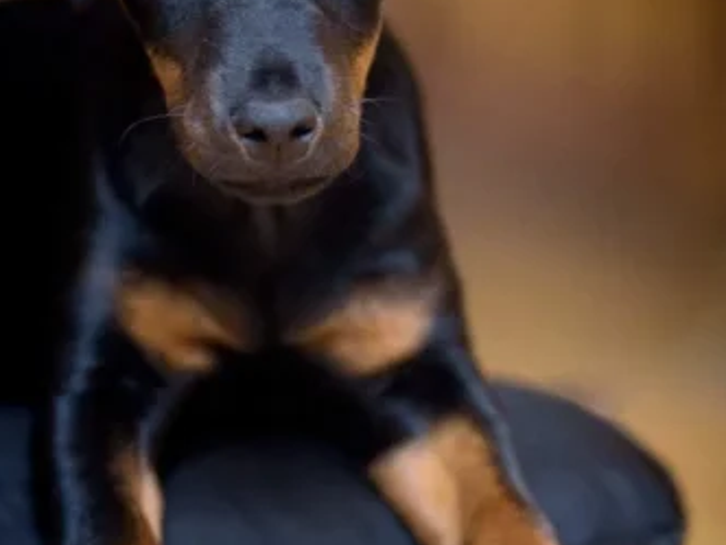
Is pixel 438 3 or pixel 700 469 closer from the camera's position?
pixel 700 469

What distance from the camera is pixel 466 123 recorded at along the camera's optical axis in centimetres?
592

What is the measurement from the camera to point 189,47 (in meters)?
2.21

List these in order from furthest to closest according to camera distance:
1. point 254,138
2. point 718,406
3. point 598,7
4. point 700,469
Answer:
point 598,7, point 718,406, point 700,469, point 254,138

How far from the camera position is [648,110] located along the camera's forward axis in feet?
18.0

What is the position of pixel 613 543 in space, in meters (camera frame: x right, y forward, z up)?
(0.25, 2.48, -0.27)

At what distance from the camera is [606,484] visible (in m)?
2.54

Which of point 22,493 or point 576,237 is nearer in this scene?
point 22,493

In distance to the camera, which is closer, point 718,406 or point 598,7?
point 718,406

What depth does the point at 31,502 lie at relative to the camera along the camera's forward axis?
94.1 inches

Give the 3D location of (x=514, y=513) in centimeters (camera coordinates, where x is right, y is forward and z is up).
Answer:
(14, 231, -23)

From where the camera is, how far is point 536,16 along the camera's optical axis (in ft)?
18.9

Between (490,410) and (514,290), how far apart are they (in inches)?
116

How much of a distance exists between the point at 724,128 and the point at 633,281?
1.29 feet

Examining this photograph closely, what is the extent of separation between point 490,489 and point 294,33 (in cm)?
49

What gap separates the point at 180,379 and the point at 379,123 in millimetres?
331

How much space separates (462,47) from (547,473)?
3.42 metres

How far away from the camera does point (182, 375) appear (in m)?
2.39

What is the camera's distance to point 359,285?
7.89 ft

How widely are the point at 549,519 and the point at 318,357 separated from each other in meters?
0.29

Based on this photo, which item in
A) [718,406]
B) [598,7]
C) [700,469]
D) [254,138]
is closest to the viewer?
[254,138]

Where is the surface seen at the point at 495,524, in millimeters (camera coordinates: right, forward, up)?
(124, 2290, -235)

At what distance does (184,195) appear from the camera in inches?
94.2
